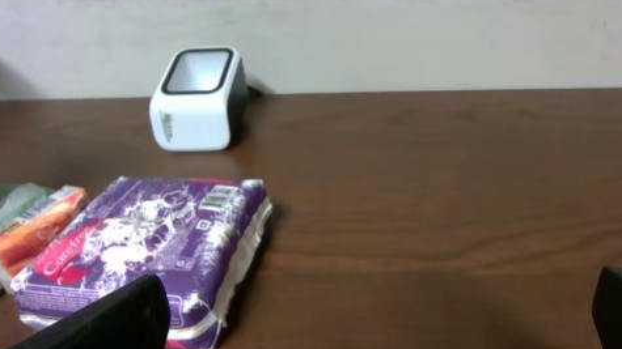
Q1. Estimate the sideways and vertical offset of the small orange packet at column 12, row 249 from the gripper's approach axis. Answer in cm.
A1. Shift 24.7 centimetres left and 10.4 centimetres down.

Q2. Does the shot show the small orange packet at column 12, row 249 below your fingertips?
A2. No.

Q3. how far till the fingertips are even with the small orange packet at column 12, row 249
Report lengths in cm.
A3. Estimated 16.1 centimetres.

